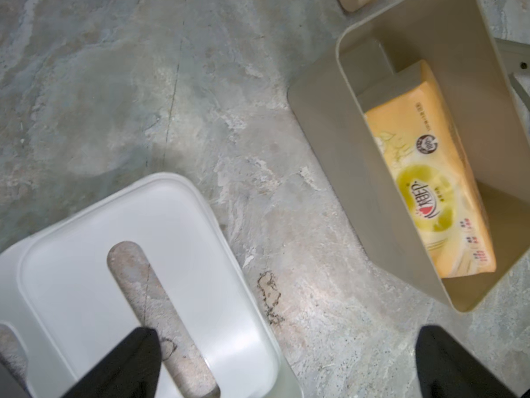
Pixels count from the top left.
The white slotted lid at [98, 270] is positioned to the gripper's left.
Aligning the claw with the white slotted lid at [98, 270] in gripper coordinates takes 12.6 cm left and 5.6 cm down.
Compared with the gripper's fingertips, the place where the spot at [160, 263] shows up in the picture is higher.
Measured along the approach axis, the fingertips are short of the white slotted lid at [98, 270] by 8.8 cm.
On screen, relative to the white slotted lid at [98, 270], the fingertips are lower.
